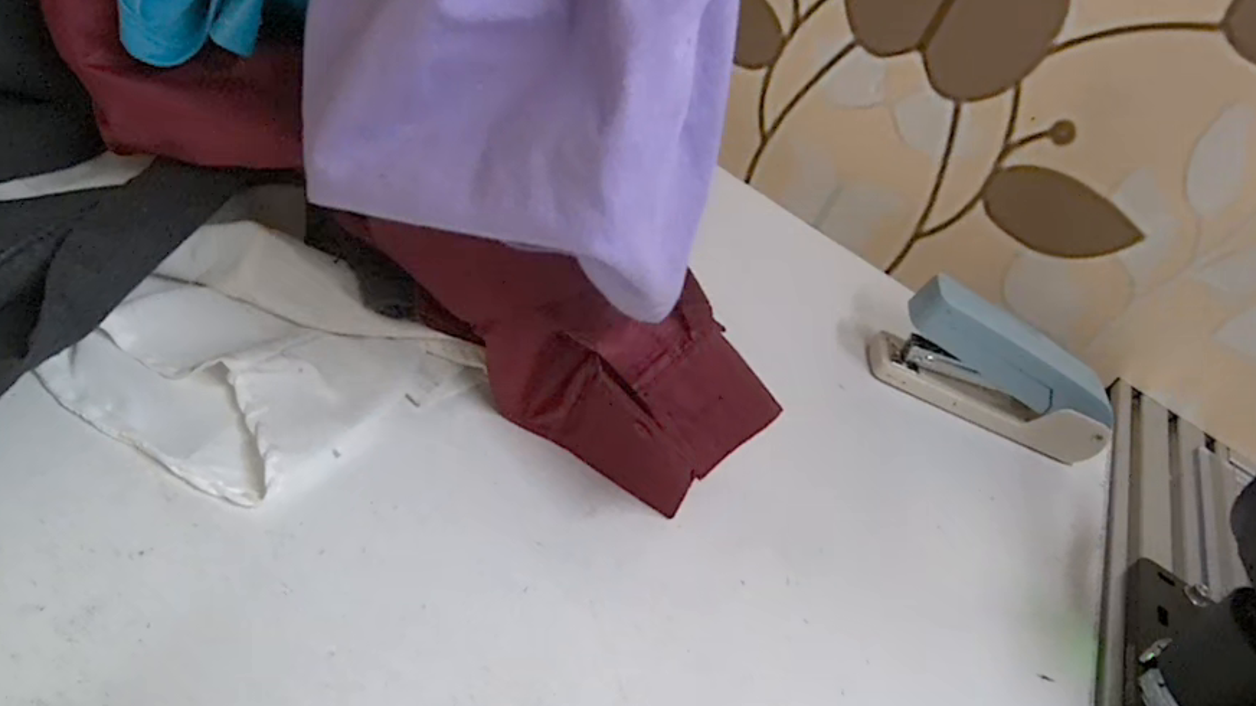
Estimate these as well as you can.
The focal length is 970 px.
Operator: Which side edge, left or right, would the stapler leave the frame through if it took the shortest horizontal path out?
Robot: Right.
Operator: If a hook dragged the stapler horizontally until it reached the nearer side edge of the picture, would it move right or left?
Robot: Right.
